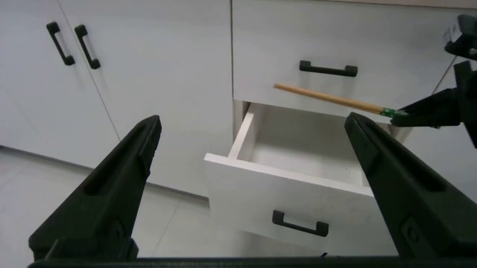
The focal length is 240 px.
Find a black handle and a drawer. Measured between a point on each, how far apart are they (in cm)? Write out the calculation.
Black handle: at (320, 231), depth: about 43.4 cm
Drawer: at (383, 39), depth: about 39.4 cm
Gap across the image: about 34.1 cm
Depth gap = 43.4 - 39.4 = 4.0 cm
Distance = sqrt(gap across the image^2 + depth gap^2) = sqrt(34.1^2 + 4.0^2) = 34.3 cm
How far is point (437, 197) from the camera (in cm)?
7.6
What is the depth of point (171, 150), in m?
0.708
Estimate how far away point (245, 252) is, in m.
0.784
